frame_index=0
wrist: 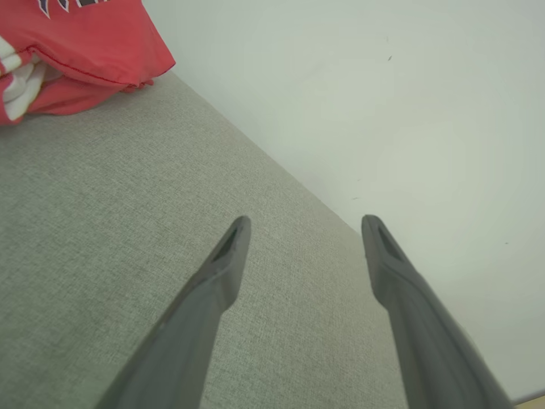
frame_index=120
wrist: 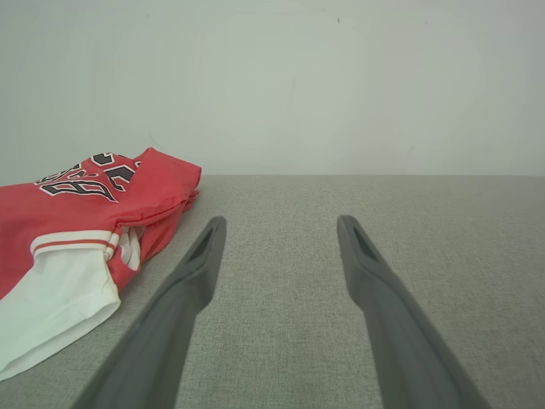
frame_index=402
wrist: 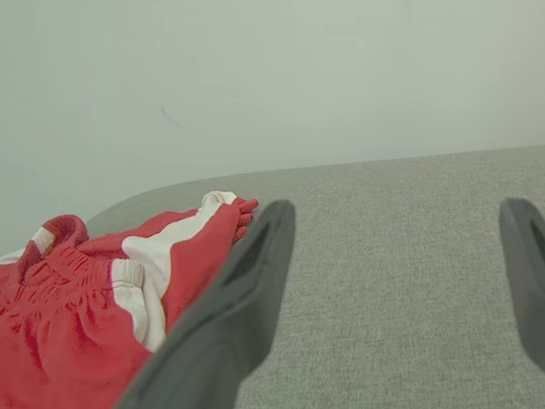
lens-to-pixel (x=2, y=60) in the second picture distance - 567 mm.
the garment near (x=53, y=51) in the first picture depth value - 187 mm.
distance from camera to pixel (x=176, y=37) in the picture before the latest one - 538 mm.
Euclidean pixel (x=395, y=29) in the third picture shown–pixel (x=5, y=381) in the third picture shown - 495 mm.
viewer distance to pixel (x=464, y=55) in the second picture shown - 521 mm.
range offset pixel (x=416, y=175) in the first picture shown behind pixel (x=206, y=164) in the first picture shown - 291 mm.
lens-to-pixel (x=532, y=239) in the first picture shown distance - 636 mm.
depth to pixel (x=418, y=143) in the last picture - 631 mm.
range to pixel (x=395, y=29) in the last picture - 579 mm.
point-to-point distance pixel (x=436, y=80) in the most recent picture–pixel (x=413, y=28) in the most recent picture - 67 mm.
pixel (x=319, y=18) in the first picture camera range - 482 mm.
